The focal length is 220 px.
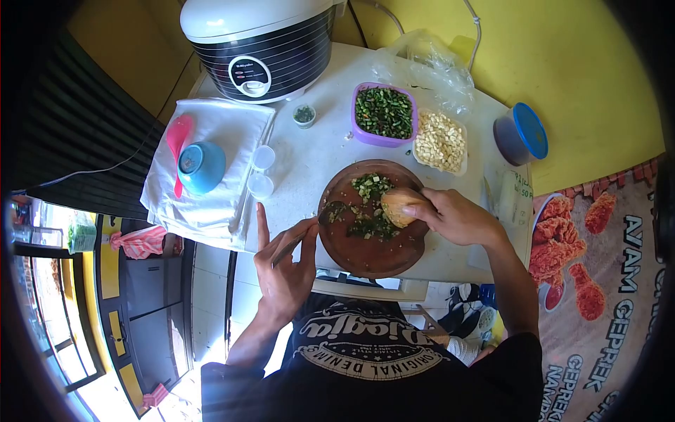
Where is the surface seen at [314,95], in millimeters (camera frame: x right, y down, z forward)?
(-55, -225, 390)

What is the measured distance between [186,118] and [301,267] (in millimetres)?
402

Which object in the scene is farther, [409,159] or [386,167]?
[409,159]

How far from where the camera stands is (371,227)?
352 millimetres

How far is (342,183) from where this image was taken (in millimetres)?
353

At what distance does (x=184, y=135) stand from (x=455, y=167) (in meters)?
0.54

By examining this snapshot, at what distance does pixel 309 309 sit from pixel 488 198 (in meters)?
0.45

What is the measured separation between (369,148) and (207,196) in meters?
0.31

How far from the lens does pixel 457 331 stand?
4.164 feet

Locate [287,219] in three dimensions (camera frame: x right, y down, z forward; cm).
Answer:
(-9.1, 2.0, 35.9)

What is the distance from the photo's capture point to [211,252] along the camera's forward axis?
4.257ft

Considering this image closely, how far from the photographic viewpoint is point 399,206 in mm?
315

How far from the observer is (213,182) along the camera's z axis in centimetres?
34.0

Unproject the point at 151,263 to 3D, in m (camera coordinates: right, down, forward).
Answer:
(-0.934, 0.271, 0.720)

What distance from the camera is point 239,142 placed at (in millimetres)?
358

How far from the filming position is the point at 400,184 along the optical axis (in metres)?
0.36

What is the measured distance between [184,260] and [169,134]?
1026mm

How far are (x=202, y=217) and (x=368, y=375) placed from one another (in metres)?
0.36

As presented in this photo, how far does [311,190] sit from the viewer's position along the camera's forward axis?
369 millimetres
